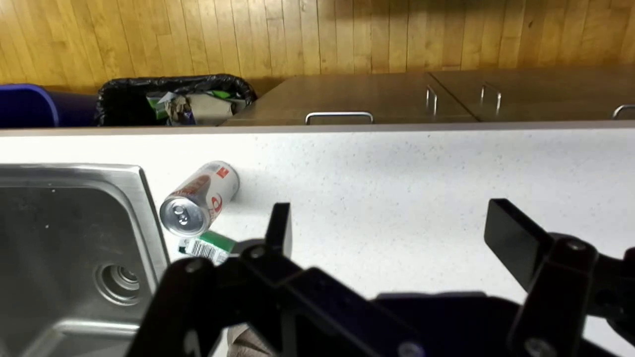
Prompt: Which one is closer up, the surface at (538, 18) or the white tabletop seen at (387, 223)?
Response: white tabletop seen at (387, 223)

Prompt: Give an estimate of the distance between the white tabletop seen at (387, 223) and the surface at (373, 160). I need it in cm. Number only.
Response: 9.1

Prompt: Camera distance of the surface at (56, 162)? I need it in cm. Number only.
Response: 51.8

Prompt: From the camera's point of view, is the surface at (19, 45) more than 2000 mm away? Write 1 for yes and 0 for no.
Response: 0

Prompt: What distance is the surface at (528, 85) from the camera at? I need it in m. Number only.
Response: 0.799

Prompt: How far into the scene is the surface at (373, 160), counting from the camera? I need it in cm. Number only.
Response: 45.0

